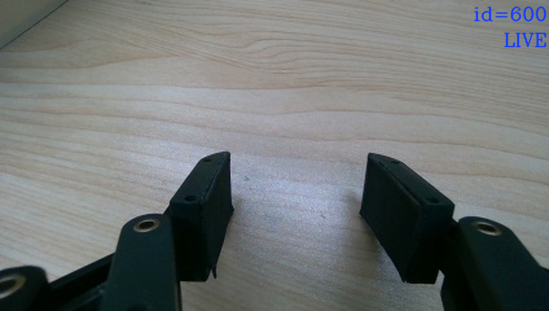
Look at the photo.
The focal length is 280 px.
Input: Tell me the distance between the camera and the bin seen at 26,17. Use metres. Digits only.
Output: 0.163
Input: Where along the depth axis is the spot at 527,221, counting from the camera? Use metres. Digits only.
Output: 0.108
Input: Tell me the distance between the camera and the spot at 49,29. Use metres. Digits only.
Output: 0.166
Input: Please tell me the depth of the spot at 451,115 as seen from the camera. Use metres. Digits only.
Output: 0.135
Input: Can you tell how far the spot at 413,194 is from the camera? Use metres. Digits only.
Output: 0.068
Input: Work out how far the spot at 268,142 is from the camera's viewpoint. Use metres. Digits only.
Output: 0.126
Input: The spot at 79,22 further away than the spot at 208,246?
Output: yes
